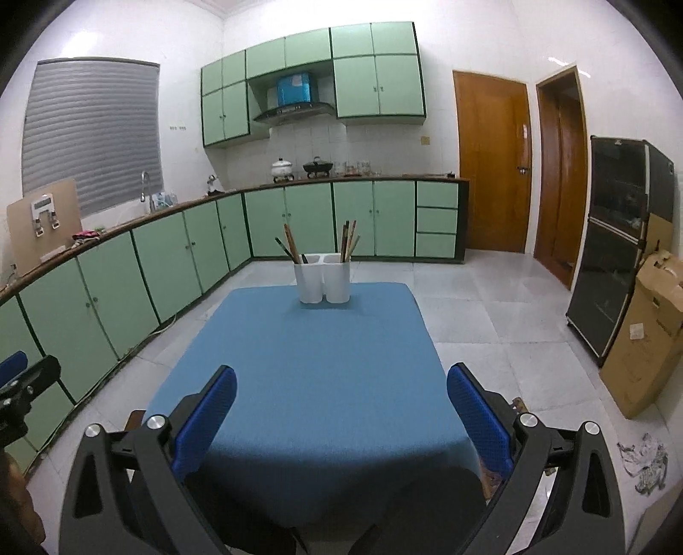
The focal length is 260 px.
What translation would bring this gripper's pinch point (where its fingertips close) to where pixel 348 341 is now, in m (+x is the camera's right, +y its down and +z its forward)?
(0.014, 0.077, 0.448)

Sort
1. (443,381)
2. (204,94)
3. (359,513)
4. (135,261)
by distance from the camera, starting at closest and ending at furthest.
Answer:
(359,513), (443,381), (135,261), (204,94)

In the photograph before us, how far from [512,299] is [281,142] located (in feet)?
9.14

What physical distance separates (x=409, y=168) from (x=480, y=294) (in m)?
1.52

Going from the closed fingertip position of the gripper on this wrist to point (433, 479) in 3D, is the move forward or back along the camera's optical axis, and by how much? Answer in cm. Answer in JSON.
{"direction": "forward", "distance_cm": 16.1}

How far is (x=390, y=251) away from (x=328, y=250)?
59.2cm

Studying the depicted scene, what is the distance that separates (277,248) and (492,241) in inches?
94.17

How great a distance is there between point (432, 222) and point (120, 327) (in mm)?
2520

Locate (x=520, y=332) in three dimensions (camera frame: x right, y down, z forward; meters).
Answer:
(1.072, 0.253, 1.293)

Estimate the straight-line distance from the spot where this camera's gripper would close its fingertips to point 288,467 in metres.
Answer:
0.32

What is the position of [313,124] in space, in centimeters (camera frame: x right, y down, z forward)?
(-30.6, -182.3, 244.4)

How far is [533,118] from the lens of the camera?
1.80 metres

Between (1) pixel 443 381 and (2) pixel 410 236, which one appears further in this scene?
(2) pixel 410 236

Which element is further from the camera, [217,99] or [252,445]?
[217,99]

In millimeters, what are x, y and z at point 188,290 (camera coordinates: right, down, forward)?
(-1183, 0, 1777)

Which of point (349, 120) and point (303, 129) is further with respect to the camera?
point (303, 129)

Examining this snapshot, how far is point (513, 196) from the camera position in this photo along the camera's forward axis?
91.46 inches

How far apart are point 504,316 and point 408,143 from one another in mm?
1954

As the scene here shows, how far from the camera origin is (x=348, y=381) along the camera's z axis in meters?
0.47

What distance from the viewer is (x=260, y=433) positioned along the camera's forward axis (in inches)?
14.33

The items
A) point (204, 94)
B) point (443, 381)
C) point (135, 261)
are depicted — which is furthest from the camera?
point (204, 94)

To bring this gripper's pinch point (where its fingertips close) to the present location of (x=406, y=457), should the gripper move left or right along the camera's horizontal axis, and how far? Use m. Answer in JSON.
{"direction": "right", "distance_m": 0.095}

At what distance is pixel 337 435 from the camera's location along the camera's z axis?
1.185ft

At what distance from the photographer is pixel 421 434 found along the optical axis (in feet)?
1.14

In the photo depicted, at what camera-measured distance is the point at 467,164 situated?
2307 mm

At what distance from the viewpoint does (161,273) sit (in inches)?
59.14

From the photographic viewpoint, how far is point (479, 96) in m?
1.91
